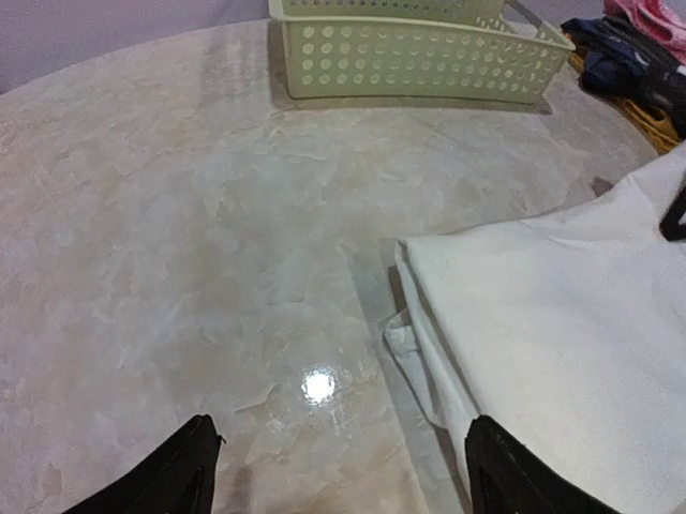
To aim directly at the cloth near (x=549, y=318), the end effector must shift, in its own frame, down.
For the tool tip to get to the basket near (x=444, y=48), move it 3.4in to the right, 5.1in up and 10.1in forward.
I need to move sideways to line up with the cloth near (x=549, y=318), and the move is 5.1in to the right.
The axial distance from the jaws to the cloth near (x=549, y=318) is 4.0in.
